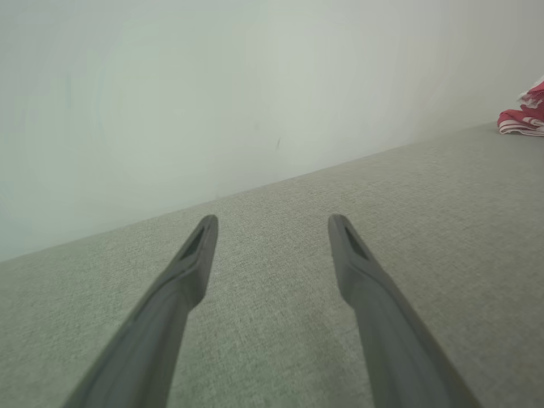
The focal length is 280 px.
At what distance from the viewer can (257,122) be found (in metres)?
0.475

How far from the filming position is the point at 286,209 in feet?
0.879

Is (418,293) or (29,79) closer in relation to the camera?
(418,293)

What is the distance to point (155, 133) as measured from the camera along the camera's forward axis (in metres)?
0.411

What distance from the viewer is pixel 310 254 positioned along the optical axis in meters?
0.193

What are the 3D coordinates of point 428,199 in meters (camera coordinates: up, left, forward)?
(0.004, -0.139, 0.247)

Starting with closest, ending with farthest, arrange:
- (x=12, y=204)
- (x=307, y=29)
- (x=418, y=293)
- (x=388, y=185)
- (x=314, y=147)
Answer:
(x=418, y=293)
(x=388, y=185)
(x=12, y=204)
(x=307, y=29)
(x=314, y=147)

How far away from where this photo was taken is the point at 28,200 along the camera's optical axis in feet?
1.203

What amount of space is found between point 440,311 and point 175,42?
428 millimetres

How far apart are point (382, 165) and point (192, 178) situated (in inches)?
11.40

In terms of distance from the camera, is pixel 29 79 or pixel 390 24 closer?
pixel 29 79

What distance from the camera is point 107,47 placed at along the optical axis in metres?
0.352

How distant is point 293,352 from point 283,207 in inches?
6.35

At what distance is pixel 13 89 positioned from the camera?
1.059 feet

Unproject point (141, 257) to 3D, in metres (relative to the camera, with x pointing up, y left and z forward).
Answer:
(-0.045, 0.108, 0.227)

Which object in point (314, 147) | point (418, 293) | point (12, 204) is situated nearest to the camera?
point (418, 293)

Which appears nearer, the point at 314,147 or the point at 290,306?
the point at 290,306

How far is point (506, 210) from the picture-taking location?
213 millimetres

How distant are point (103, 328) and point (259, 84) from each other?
40.7 cm

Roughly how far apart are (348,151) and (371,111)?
0.291 feet

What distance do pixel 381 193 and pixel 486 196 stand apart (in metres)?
0.087

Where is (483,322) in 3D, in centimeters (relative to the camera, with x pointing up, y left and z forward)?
(-5.7, -10.1, 12.9)

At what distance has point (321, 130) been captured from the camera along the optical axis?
1.752ft
